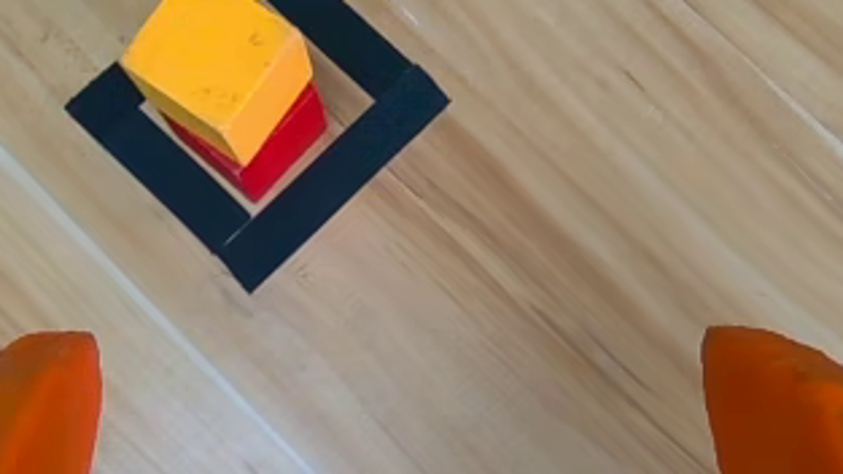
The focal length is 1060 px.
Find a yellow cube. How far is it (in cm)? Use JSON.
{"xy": [219, 63], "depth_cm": 31.2}
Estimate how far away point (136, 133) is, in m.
0.394
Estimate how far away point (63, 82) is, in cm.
39.9
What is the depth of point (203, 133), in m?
0.329
